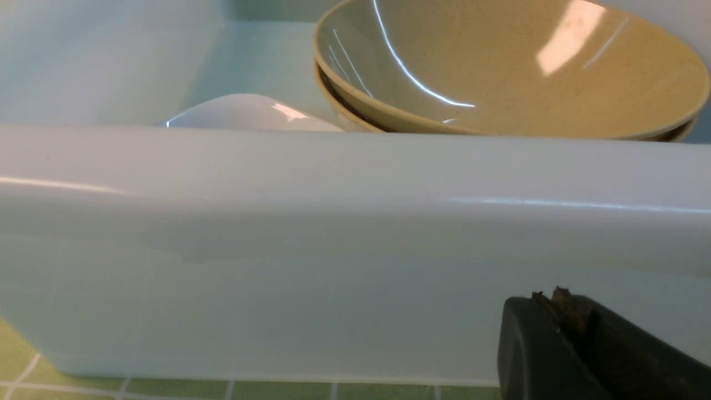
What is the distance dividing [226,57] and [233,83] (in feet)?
0.185

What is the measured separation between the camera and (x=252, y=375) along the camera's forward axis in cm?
22.7

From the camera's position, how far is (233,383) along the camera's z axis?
22.7 cm

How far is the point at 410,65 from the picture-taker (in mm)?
378

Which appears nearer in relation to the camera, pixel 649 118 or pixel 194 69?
pixel 649 118

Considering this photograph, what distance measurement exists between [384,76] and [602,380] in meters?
0.302

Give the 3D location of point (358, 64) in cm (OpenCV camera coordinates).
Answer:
(0.0, -9.8, 34.6)

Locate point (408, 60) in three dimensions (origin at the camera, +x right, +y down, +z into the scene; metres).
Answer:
(0.038, -0.110, 0.377)

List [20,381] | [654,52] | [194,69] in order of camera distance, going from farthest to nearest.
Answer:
[194,69] > [654,52] > [20,381]

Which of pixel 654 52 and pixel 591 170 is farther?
pixel 654 52

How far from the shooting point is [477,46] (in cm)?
38.7

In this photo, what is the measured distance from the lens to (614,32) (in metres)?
0.341

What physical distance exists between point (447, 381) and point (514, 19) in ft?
0.932

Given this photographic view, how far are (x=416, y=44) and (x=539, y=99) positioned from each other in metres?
0.099

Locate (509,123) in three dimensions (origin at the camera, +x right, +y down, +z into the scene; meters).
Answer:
(0.109, -0.060, 0.364)

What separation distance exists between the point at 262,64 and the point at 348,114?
0.243m

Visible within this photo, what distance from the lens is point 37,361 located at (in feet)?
0.772

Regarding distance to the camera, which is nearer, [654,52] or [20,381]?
[20,381]

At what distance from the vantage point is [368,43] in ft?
1.183

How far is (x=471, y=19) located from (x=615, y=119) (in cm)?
14.3

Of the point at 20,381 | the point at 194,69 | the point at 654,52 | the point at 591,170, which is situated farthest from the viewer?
the point at 194,69

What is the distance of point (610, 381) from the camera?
0.287 ft

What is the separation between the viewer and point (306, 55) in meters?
0.504
